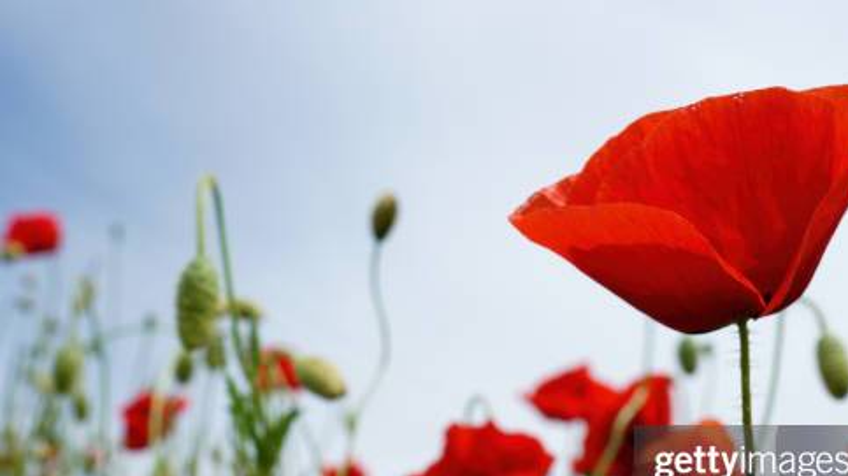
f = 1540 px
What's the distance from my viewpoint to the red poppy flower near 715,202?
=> Approximately 260 millimeters.
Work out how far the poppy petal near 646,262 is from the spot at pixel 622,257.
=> Straight line: 4 millimeters.
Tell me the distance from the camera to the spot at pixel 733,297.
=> Looks like 256 millimeters.
